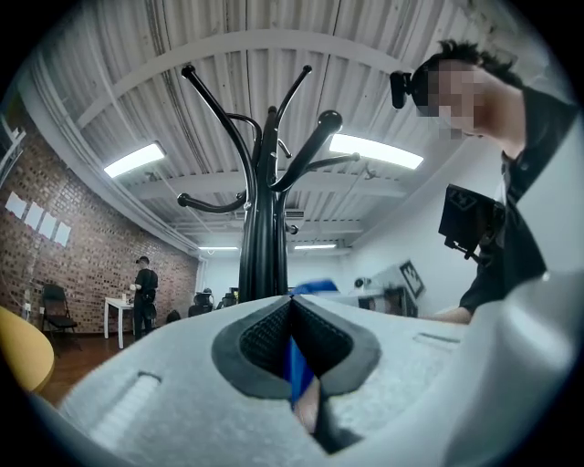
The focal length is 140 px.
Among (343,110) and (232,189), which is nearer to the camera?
(343,110)

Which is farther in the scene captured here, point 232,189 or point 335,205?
point 335,205

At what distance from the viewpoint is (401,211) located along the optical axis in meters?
2.53

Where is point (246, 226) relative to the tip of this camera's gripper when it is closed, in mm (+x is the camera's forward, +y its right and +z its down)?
(58, -62, -57)

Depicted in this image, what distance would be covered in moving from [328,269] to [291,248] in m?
1.66

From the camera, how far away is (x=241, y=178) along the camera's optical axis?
205.5 centimetres

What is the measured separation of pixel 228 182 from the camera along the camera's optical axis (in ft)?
6.62

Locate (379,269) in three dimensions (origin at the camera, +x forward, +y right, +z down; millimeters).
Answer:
(3272, 2397, 1077)

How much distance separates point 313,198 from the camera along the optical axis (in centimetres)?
291.5

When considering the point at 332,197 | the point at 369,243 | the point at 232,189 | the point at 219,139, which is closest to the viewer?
the point at 219,139

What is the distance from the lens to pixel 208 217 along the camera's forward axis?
307.1cm

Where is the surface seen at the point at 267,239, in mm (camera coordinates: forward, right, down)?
(161, -27, 11)

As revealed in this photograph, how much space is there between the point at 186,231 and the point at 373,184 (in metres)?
4.50

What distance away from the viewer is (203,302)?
172.8cm

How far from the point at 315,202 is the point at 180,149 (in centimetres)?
270.9

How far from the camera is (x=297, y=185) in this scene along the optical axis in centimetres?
212.0

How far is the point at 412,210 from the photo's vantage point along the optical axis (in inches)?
88.47

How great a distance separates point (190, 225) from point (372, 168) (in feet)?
14.09

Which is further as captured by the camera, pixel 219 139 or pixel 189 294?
pixel 189 294

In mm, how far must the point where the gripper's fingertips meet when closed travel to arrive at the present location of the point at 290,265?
4891

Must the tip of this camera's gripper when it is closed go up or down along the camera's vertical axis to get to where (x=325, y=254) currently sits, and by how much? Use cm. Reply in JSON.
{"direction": "down", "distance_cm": 86.1}

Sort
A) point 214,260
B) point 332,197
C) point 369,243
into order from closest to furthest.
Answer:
point 332,197, point 369,243, point 214,260

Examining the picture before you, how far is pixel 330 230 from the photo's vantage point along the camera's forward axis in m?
3.85

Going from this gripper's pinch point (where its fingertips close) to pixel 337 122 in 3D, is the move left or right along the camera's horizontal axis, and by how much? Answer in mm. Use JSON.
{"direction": "right", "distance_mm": 33}

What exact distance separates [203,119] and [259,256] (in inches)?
80.84

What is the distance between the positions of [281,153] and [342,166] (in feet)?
3.40

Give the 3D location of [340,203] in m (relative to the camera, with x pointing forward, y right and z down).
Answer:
(3.027, 1.158, -0.597)
